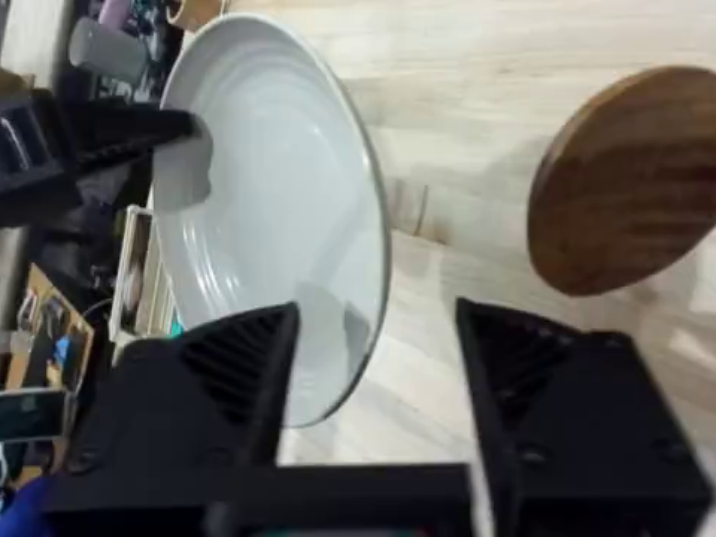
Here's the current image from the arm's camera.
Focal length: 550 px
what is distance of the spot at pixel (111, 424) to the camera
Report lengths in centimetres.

12.4 cm or so.

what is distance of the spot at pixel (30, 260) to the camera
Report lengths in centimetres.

I'd estimate 211.3 cm.

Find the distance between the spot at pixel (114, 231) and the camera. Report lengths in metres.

Approximately 3.206 m.

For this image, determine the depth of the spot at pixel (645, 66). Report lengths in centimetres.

Depth: 35.2 cm.

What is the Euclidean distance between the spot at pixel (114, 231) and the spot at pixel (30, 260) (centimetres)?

Best guess: 112.1 cm.

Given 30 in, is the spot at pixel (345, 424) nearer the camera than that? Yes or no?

yes

